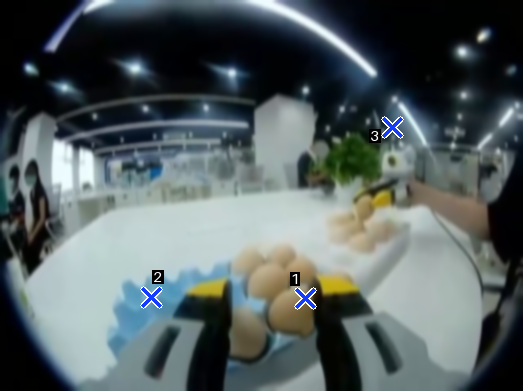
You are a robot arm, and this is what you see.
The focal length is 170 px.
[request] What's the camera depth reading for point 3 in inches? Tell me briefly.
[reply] About 157.9 in.
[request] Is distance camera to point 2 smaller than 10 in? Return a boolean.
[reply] True
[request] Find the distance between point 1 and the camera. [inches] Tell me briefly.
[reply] Roughly 4.5 in.
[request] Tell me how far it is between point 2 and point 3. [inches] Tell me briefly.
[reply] I get 236.6 in.
